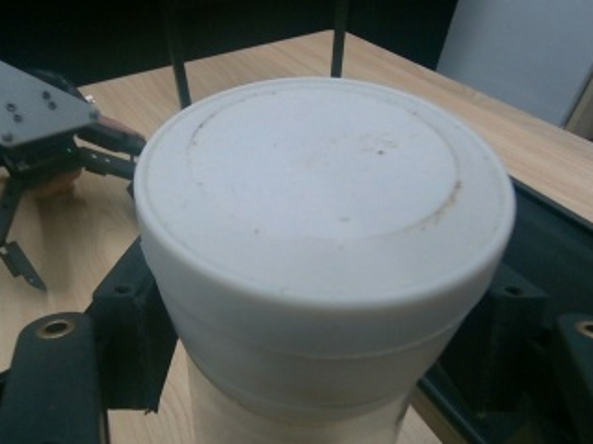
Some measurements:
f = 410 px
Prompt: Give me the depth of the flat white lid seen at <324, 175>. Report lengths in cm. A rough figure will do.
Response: 6 cm.

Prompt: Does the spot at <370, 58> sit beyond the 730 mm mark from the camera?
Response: No.

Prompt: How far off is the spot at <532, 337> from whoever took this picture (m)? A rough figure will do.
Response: 0.08 m.

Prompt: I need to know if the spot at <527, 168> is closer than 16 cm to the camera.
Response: No.

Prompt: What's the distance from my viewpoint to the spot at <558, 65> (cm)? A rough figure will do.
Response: 144 cm.

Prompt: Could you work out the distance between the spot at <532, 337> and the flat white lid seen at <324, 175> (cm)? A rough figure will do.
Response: 5 cm.

